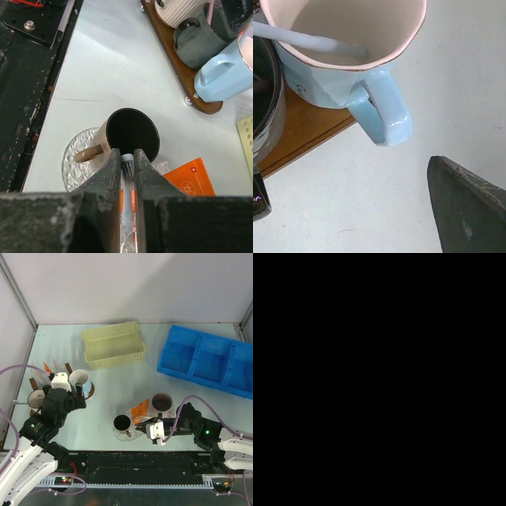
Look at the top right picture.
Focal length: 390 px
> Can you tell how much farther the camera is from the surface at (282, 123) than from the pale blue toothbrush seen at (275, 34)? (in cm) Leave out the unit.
8.9
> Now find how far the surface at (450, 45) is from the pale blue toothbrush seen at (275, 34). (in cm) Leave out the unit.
21.6
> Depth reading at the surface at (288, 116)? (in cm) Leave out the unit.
28.4
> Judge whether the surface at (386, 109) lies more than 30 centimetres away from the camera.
No.
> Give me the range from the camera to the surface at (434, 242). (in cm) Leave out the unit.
31.1
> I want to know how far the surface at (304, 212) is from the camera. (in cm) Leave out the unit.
29.8
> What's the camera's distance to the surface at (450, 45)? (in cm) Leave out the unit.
35.0
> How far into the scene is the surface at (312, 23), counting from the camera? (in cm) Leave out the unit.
26.1
